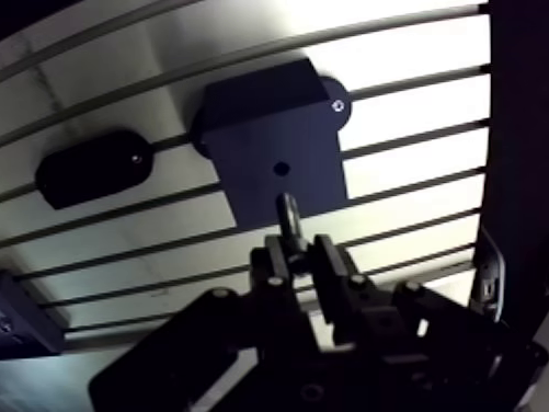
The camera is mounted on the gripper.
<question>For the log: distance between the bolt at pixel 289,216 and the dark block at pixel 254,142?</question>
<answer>6cm</answer>
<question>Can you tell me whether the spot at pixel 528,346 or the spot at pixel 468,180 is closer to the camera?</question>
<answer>the spot at pixel 528,346</answer>
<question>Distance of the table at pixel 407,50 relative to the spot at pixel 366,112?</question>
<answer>6cm</answer>
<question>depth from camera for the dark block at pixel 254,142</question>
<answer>24cm</answer>
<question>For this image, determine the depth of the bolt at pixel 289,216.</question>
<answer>20cm</answer>
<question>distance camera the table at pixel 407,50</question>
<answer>28cm</answer>
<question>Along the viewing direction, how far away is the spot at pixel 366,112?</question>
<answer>31cm</answer>
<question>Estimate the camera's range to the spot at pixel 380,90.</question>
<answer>30cm</answer>
